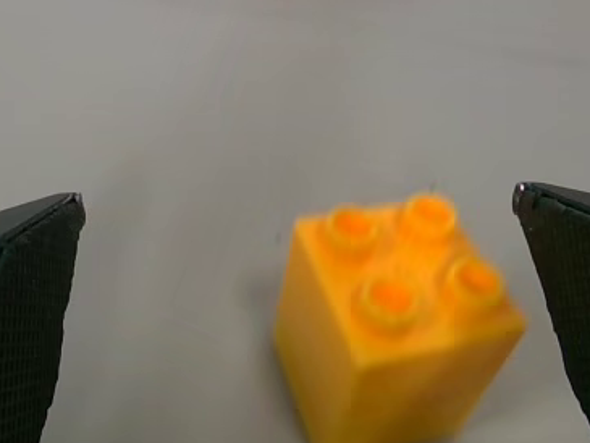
Prompt: What's the depth of the spot at <445, 358> in this frame? Report lengths in inches.
Response: 4

Prompt: At which pixel can you see the yellow-orange cube, and how far away, in inches?
Response: <395, 330>, 4 inches

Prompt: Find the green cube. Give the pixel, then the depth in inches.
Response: green cube not visible

